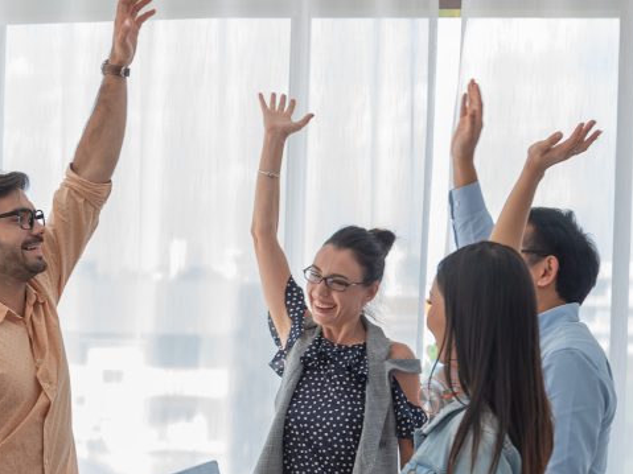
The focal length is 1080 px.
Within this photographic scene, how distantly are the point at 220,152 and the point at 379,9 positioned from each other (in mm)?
738

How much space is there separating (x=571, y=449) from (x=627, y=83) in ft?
6.51

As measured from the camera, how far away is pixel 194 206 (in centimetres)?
382

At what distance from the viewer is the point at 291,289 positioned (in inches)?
117

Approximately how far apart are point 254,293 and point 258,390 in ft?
1.11

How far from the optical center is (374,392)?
272 centimetres

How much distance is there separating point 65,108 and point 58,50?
213mm

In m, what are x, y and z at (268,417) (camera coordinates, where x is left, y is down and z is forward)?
(0.17, 0.63, 3.75)

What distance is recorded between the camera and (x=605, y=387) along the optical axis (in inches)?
85.9

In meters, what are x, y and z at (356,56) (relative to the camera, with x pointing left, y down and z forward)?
(-0.14, -0.62, 3.77)

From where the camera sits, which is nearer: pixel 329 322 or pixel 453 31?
pixel 329 322

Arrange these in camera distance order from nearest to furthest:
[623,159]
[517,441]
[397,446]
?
1. [517,441]
2. [397,446]
3. [623,159]

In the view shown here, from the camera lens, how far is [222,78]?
12.6 ft

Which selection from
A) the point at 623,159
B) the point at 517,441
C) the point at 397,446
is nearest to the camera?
the point at 517,441

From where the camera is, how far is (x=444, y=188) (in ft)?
12.6

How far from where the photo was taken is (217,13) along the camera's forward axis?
12.6ft

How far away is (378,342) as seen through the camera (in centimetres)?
280

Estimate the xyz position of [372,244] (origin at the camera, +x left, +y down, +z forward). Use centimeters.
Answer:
(-15, 2, 292)

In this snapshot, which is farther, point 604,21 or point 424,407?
point 604,21

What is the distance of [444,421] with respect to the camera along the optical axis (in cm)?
186

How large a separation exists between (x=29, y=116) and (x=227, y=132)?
725 millimetres

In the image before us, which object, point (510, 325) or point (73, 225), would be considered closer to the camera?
point (510, 325)

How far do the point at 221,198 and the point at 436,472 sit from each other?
85.5 inches
